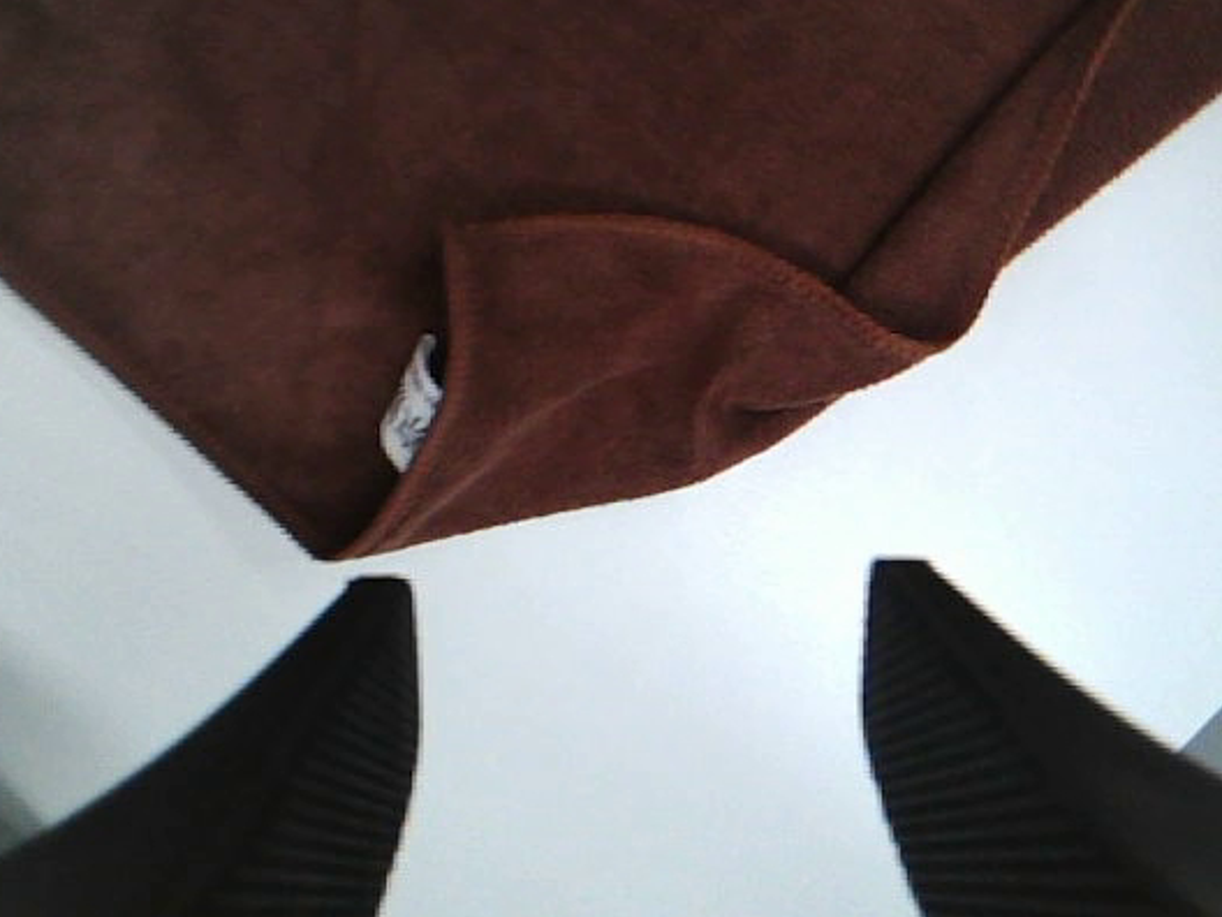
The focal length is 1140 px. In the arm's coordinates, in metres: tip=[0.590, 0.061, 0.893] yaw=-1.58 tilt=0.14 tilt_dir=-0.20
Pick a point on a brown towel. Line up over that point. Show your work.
Brown towel: at (690, 133)
Spot straight below the gripper: (598, 340)
Offset right in the image ≈ 0.022 m
Offset up in the image ≈ 0.047 m
Image right, in the arm's axes = (cos(yaw), sin(yaw)) = (cos(-1.58), sin(-1.58)) = (-0.009, -1.000)
Image up, in the arm's axes = (-sin(yaw), cos(yaw)) = (1.000, -0.009)
Move = offset right × image right + offset up × image up = 0.022 × (-0.009, -1.000) + 0.047 × (1.000, -0.009) = (0.047, -0.022) m
Target = tip + move = (0.590, 0.061) + (0.047, -0.022) = (0.637, 0.039) m
Length of the move = √(0.047² + (-0.022)²) = 0.052 m
Already lined up (within 0.02 m)? 0.052 ≥ 0.02, so no
